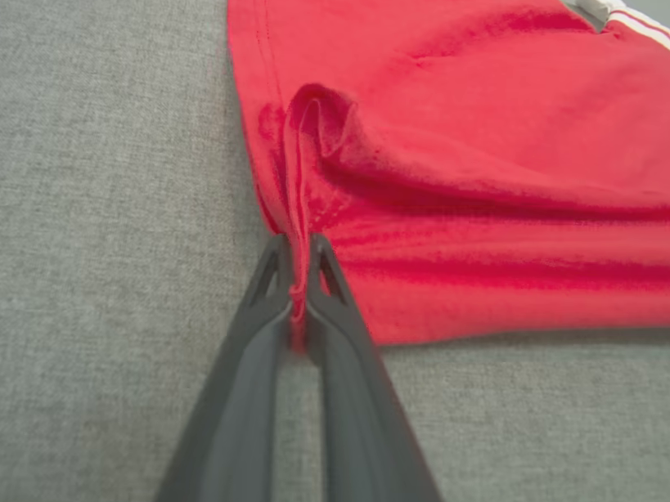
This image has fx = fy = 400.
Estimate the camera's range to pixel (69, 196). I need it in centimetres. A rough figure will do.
11 centimetres

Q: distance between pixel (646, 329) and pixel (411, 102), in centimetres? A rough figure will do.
13 centimetres

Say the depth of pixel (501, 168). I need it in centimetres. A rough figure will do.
16 centimetres

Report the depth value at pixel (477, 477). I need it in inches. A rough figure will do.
5 inches

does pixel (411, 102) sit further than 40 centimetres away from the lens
no

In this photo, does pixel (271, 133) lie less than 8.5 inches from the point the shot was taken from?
yes

